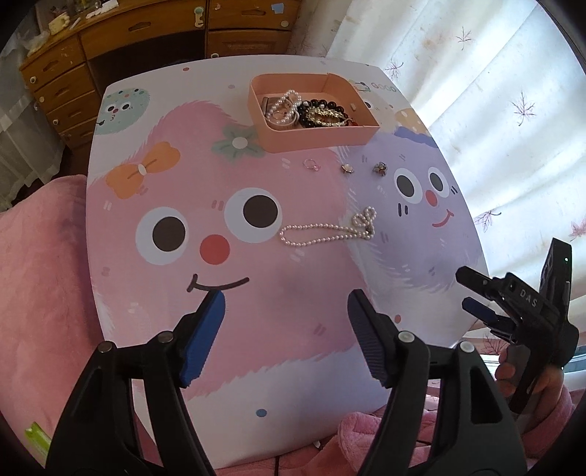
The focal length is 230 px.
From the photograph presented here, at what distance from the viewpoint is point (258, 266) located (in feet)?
0.823

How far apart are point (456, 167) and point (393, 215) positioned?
0.263m

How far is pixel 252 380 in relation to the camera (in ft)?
0.689

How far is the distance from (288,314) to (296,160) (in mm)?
202

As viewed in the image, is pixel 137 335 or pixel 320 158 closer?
pixel 137 335

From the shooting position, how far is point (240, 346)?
22.0 cm

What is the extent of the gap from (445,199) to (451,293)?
185mm

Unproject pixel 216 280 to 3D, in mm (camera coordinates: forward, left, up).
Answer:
(235, 78, -55)

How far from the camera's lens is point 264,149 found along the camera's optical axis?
0.973 feet

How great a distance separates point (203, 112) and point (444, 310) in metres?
0.507

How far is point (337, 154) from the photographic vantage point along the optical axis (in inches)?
12.74

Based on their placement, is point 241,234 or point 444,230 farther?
point 444,230

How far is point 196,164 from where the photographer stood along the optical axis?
26.8 centimetres

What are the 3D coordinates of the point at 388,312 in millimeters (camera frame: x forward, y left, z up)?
(271, -138, -112)

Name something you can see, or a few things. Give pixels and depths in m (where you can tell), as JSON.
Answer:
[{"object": "pink ring", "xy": [312, 165]}, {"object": "pearl necklace", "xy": [326, 231]}, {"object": "pink tray", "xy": [319, 141], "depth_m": 0.302}]

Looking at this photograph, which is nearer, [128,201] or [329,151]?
[128,201]

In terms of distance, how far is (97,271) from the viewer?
0.200 m

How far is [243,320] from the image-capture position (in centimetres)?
22.9
